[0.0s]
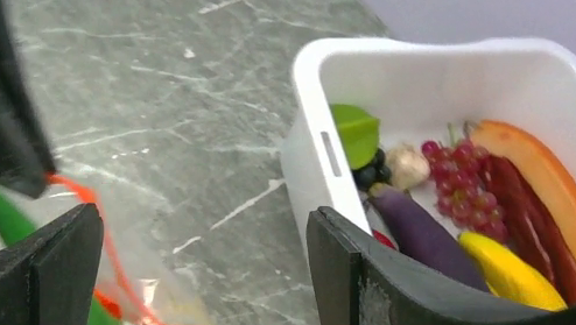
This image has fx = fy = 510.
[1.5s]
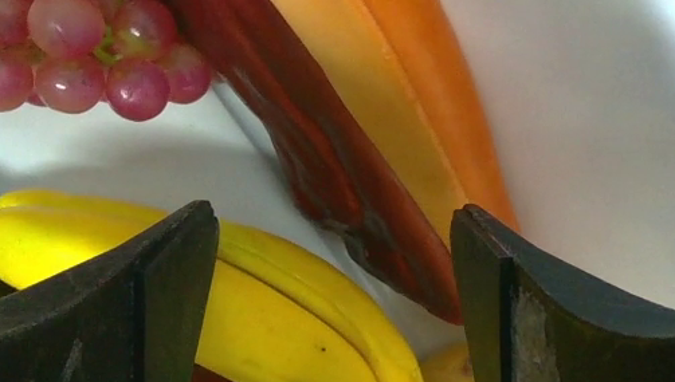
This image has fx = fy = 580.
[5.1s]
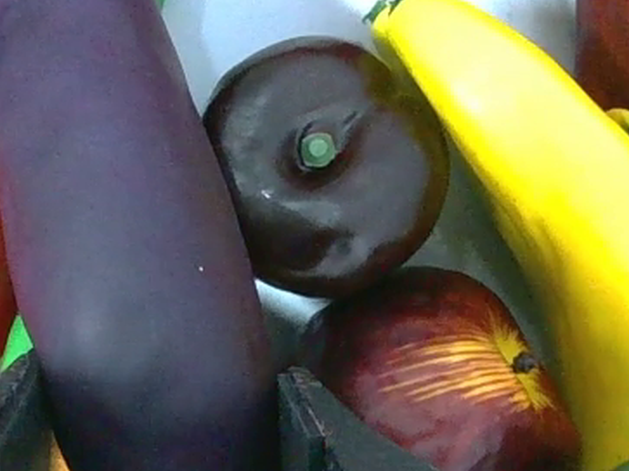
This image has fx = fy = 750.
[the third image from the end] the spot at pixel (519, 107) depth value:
57.6 centimeters
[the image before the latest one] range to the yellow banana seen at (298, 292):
16.1 centimeters
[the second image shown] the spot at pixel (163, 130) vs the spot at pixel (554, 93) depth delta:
6.4 centimeters
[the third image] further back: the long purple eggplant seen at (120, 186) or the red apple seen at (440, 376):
the red apple
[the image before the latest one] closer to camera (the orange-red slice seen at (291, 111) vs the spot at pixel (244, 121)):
the orange-red slice seen at (291, 111)
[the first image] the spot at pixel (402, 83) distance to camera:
50.8 centimeters
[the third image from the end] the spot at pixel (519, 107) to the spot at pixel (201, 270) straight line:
38.1 centimeters
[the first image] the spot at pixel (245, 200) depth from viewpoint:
50.2 centimeters
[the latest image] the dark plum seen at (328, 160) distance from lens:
16.7 centimeters
